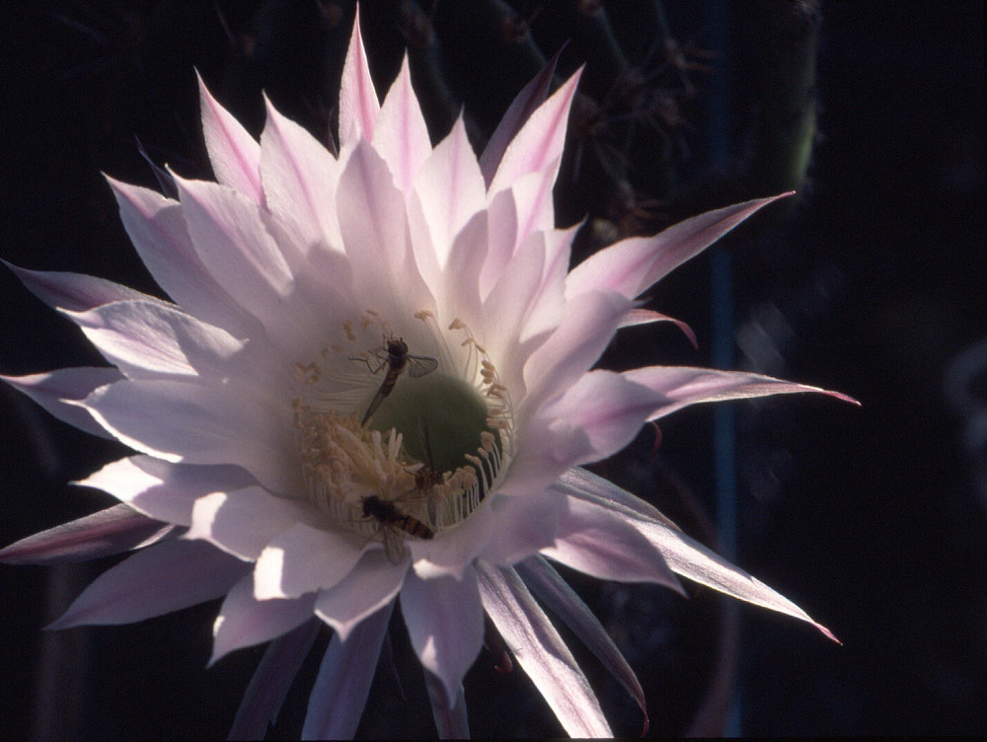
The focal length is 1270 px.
Q: Tell which is farther away: the pale pink petal at (x=680, y=548) or the flower center. Tell me briefly.
A: Farther: the flower center
Q: Could a parallel gripper set to 60 millimetres close around the flower center? True or false?
A: True.
